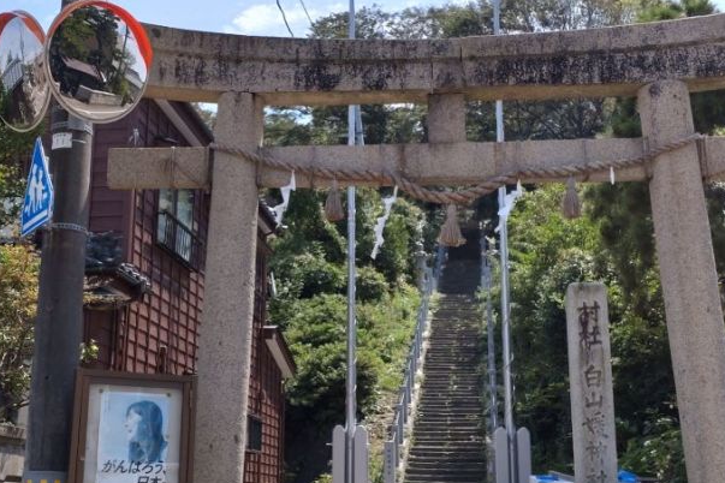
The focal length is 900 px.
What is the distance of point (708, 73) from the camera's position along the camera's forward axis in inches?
344

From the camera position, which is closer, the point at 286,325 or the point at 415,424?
the point at 415,424

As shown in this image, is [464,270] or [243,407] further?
[464,270]

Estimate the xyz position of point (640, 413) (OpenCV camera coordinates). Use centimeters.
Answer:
(612, 380, 1995)

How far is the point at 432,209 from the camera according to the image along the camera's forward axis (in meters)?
46.4

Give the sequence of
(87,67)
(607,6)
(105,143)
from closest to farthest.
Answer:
(87,67)
(105,143)
(607,6)

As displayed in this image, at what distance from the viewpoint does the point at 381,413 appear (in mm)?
26187

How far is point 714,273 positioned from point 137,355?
859cm

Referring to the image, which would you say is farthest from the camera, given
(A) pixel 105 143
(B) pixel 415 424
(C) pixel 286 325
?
(C) pixel 286 325

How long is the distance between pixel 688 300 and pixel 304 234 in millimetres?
28385

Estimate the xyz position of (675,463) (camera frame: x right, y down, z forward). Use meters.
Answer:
(3.95, 2.80, 11.45)

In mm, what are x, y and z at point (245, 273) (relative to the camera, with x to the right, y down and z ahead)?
(-1079, 295, 8259)

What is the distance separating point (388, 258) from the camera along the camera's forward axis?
37.7 meters

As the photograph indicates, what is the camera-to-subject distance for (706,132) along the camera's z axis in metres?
13.5

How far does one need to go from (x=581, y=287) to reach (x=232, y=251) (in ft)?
20.4

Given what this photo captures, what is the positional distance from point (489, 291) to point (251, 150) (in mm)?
21272

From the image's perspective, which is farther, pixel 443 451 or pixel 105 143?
pixel 443 451

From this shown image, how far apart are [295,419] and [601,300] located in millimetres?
15065

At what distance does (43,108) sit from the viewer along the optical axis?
5.91 meters

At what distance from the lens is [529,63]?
29.1ft

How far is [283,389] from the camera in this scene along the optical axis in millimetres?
23235

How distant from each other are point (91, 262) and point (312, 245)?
2385 cm

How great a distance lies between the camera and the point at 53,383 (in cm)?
579
